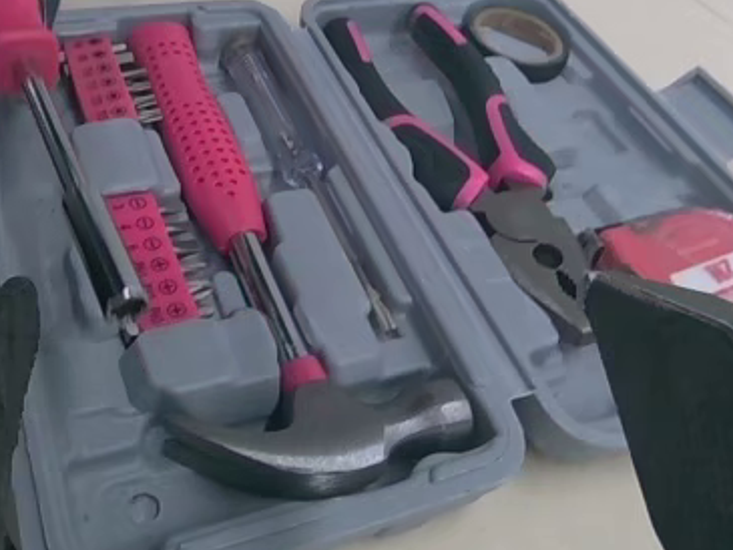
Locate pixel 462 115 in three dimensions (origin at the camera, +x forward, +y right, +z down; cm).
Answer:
(29.1, 3.5, -5.9)

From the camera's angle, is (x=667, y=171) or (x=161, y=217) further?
(x=667, y=171)

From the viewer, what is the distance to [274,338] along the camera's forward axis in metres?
0.208

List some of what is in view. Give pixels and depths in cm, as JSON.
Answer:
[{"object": "bit rack", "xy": [151, 253], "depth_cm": 20.8}]

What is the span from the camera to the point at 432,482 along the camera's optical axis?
7.41 inches

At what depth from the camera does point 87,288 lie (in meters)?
0.201

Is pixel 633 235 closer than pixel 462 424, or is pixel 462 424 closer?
pixel 462 424

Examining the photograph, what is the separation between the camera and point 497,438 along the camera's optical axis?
20.0 cm

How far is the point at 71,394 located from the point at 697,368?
149 mm

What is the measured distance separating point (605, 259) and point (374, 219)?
7.5cm

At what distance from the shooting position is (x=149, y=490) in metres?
0.182

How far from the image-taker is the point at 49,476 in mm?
172

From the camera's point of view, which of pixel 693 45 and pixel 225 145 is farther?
pixel 693 45

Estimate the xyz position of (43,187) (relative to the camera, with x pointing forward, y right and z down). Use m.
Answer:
(0.225, -0.098, -0.026)

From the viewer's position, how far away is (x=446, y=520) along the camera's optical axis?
8.09 inches

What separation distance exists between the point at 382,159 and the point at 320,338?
76 millimetres

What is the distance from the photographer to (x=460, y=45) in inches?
11.83

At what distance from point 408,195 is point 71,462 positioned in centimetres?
13.0
